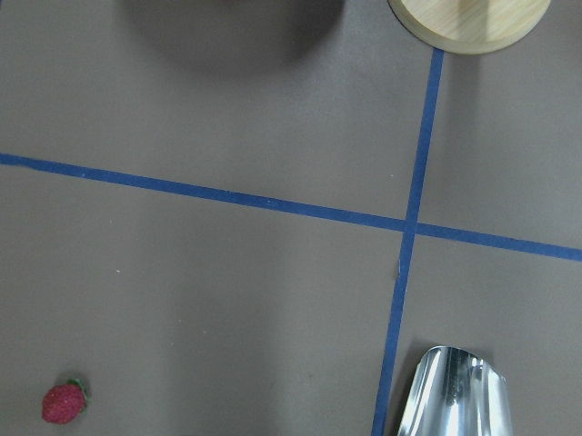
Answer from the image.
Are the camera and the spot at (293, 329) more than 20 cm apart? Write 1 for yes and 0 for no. 1
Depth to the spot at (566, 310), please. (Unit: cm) 35.3 cm.
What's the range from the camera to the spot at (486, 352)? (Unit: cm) 35.2 cm.
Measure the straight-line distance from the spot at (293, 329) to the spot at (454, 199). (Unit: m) 0.176 m.
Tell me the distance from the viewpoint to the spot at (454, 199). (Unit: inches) 14.1 in.
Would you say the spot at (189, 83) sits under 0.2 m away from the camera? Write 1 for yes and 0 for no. 0
